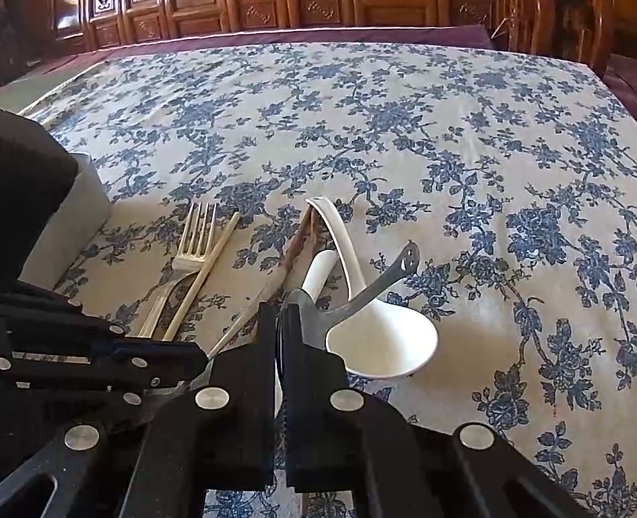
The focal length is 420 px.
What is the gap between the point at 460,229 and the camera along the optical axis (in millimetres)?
283

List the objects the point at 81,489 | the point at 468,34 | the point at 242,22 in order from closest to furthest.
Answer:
the point at 81,489, the point at 468,34, the point at 242,22

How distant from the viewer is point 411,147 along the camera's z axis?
1.203 feet

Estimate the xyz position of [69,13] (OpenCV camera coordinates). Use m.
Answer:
(-1.113, -1.092, 1.382)

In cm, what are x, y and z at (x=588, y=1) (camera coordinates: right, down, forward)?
(55.3, -47.9, 57.0)

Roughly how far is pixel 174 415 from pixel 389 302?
182 mm

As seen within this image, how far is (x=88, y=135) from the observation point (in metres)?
0.45

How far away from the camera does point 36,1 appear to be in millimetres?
1376

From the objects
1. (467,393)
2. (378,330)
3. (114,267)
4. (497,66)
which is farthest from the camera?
(497,66)

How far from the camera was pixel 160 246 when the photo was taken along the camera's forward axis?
29.2 cm

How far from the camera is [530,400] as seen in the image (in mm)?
186

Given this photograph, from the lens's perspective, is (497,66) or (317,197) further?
(497,66)

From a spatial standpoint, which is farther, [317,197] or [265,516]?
[317,197]

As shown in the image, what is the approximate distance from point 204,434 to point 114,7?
5.972 ft

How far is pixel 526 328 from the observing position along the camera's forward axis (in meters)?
0.22

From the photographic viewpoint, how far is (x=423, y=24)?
3.607ft

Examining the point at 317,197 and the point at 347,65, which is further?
the point at 347,65

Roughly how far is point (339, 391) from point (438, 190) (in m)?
0.26

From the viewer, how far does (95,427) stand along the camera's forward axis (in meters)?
0.07

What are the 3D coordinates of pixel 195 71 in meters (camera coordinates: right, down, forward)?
(-0.195, -0.301, 0.598)

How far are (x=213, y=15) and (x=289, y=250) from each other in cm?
133.8

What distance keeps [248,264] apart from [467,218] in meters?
0.16

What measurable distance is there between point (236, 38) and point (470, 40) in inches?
28.10
